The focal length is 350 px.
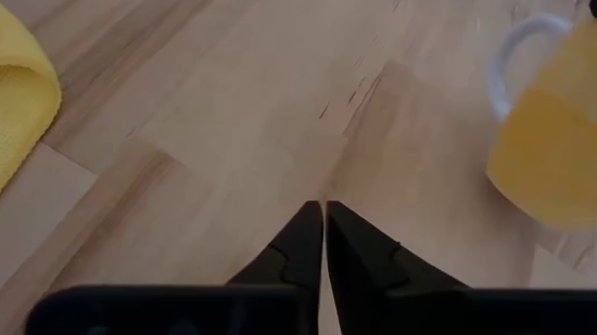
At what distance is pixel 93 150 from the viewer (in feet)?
0.509

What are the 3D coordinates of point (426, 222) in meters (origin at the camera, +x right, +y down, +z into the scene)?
(0.073, 0.032, 0.201)

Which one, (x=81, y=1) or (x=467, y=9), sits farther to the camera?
(x=467, y=9)

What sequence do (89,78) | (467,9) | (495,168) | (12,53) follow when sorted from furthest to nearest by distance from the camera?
(467,9) → (495,168) → (89,78) → (12,53)

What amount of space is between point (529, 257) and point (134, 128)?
9.41 inches

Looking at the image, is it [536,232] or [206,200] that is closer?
[206,200]

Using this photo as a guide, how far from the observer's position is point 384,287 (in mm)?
60

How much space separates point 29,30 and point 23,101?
0.042m

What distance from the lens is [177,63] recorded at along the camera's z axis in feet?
0.598

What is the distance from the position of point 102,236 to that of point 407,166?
0.535 ft

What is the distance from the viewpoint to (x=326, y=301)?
0.168 meters

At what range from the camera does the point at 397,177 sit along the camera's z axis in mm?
206

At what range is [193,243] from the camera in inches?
6.18

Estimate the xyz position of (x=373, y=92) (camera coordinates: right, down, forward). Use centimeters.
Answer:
(4.7, -4.7, 22.1)

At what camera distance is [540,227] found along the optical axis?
0.230 meters

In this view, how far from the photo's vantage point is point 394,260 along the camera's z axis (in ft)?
0.225

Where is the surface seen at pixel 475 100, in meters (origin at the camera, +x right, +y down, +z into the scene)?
(0.126, -0.048, 0.249)

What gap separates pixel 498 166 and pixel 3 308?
0.237 meters

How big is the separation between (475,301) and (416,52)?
23.9 centimetres

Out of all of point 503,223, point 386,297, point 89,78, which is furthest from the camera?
point 503,223

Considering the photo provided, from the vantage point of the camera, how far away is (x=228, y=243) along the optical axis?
0.162 meters

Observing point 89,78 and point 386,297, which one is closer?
point 386,297

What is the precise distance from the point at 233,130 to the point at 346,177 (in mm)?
66
